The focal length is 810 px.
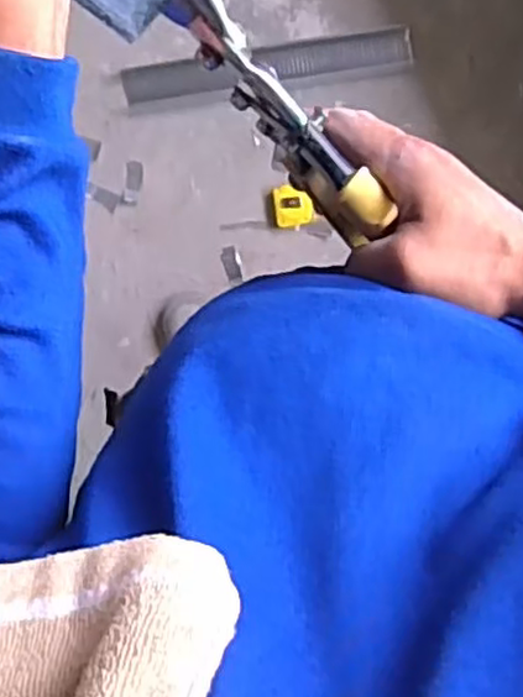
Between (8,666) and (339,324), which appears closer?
(8,666)

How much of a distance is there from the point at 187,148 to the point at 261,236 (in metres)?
0.194

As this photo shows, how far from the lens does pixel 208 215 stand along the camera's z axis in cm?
139.5

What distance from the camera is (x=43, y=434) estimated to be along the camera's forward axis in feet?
1.177

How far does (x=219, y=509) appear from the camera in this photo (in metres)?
0.275

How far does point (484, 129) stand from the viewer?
1349 mm

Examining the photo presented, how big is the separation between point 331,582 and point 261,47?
1.232m

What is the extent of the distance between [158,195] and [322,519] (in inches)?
46.58

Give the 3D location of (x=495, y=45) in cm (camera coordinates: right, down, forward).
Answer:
(38.8, -50.3, 130.8)

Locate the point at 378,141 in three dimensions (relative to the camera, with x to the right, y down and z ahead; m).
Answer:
(0.057, -0.100, 0.386)

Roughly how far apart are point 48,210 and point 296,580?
0.573 feet

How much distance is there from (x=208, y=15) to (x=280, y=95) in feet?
0.145

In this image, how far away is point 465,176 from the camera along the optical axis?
1.230ft

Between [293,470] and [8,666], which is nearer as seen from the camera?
[8,666]

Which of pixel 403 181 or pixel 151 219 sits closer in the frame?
pixel 403 181

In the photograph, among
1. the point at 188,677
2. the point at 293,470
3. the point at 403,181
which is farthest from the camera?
the point at 403,181

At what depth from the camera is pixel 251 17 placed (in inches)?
52.35

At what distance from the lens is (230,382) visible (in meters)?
0.335

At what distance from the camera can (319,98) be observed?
4.287ft

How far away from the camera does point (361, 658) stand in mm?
237

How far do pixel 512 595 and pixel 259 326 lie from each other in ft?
0.553

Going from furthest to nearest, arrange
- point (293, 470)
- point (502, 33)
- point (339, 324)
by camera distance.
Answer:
point (502, 33), point (339, 324), point (293, 470)

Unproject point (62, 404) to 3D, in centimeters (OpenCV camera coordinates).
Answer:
(-8.8, 2.5, 37.3)
